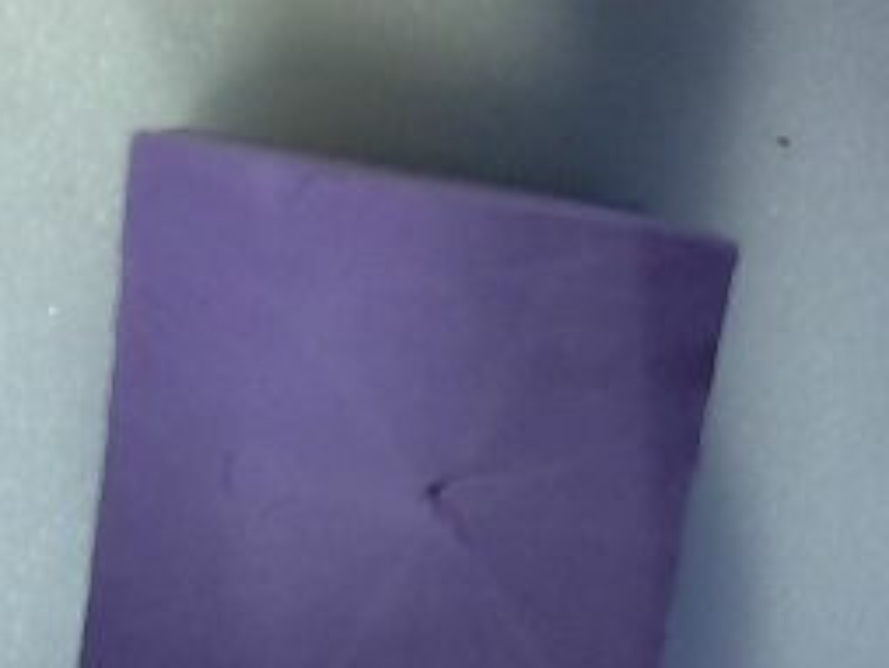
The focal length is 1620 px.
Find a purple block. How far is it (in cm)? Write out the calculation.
Position in the image: (407, 421)
Opposite edges: (108, 444), (682, 504)
Size in the image = sqrt((682 - 108)^2 + (504 - 444)^2) = 577 px
Real size ≈ 5.6 cm
Distance = focal length * real size / size in the image = 1620 * 5.6 / 577 = 15.7 cm
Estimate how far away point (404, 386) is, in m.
0.155
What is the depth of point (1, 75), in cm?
20.4
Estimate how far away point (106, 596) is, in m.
0.157
